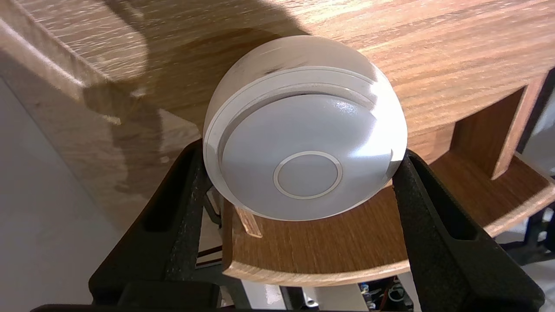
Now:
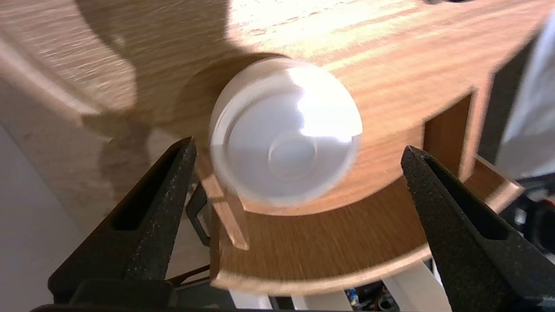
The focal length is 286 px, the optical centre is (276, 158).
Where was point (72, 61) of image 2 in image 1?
[75, 32]
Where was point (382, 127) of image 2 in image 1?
[422, 119]
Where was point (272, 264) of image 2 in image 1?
[286, 254]
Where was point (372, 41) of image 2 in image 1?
[425, 20]
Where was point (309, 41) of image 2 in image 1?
[351, 17]
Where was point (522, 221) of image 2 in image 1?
[548, 218]
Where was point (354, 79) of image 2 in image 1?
[398, 64]
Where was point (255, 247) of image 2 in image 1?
[269, 235]
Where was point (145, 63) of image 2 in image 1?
[160, 38]
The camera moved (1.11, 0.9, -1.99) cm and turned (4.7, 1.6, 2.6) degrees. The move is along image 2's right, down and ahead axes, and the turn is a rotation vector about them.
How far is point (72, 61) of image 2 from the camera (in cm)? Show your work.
In image 1: (75, 32)
Lens distortion: small
With the camera's turn undone = (75, 32) rotated by (-4.7, -1.6, -2.6) degrees = (64, 66)
Parallax in x = 64 - 72 = -8 px, too small to triangulate
Depth by eye ≈ 14.9 cm
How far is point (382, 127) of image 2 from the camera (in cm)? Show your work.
In image 1: (422, 119)
Lens distortion: small
With the camera's turn undone = (422, 119) rotated by (-4.7, -1.6, -2.6) degrees = (410, 137)
Parallax in x = 410 - 382 = 28 px
Pixels from centre = 410 - 276 = 134 px
Depth = (focal length · move right - pixels from centre · move ahead) / parallax = (286 · 1.11 - 134 · (-1.99)) / 28 = (317.46 - (-266.66)) / 28 = 584.12 / 28 = 20.9 cm
